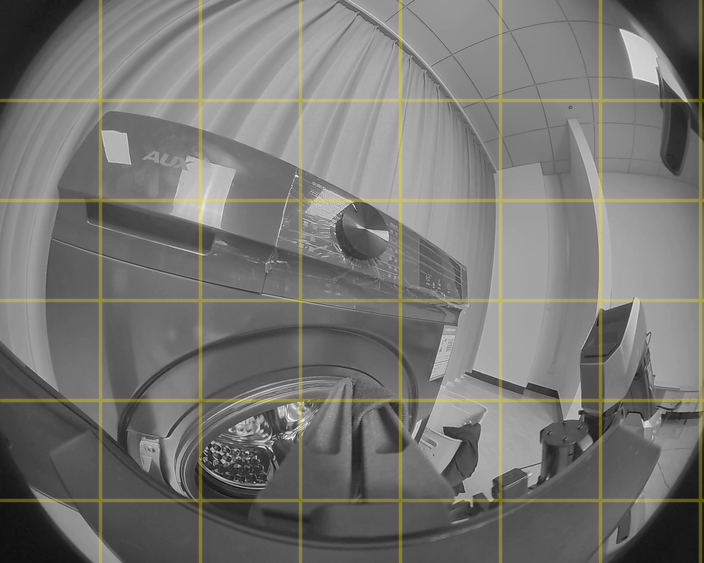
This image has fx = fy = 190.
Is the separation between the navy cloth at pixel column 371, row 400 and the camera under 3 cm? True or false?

false

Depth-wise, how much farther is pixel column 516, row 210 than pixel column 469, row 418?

about 131.8 cm

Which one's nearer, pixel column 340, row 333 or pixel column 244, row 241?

pixel column 244, row 241

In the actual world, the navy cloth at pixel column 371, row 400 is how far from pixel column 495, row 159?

about 344.1 cm

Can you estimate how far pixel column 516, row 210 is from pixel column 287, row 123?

about 287.6 cm

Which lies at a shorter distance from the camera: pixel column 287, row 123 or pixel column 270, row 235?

pixel column 270, row 235

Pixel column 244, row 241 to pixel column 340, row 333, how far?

about 13.6 cm

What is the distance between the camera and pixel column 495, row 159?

about 207.7 cm

